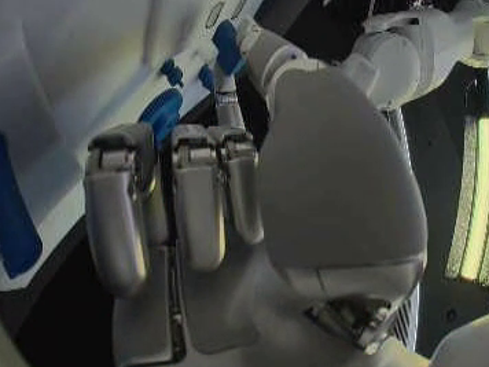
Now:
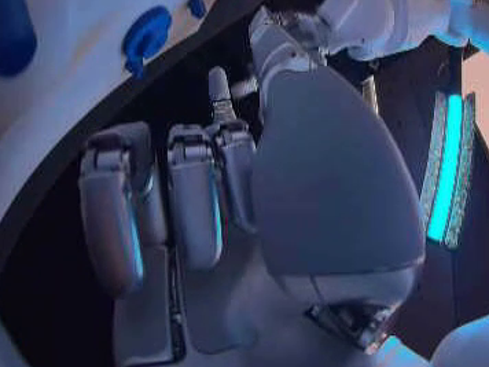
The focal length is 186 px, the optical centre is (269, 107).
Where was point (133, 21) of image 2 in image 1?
[141, 112]
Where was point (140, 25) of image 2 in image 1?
[150, 114]
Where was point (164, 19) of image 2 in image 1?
[174, 103]
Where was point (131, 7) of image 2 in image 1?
[137, 101]
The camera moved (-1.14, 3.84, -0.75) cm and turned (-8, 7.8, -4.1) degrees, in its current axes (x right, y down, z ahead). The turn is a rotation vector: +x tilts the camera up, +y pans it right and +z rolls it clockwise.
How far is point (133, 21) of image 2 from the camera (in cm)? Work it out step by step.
Same point in image 1: (141, 112)
Lens distortion: too large to triangulate
Depth ≈ 14.4 cm
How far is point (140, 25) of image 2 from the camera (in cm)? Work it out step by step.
Same point in image 1: (150, 114)
Lens distortion: too large to triangulate
Depth ≈ 14.9 cm
